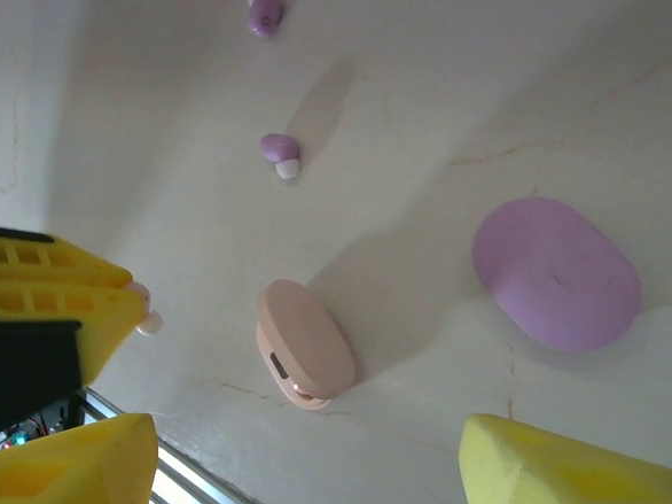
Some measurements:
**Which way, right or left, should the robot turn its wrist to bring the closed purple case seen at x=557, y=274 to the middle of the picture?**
right

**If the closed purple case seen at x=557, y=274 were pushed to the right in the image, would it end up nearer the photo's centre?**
no

